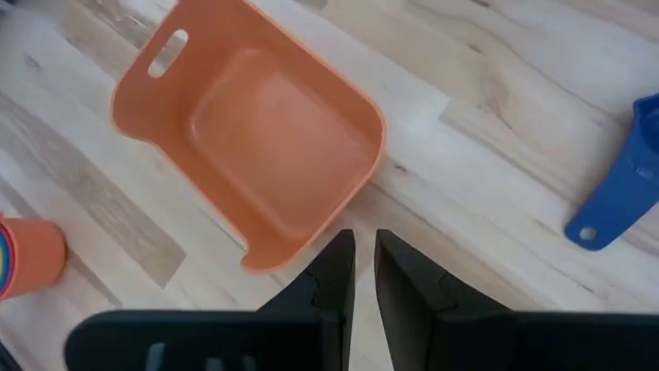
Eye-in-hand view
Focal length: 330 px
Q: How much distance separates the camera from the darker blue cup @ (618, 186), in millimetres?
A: About 236 millimetres
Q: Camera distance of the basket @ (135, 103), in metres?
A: About 0.279 metres
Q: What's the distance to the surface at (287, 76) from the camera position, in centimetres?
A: About 31.1 centimetres
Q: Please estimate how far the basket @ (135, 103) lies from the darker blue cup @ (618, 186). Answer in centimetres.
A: About 37.9 centimetres
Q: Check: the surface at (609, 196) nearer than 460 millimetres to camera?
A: Yes
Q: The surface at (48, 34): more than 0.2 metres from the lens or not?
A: Yes
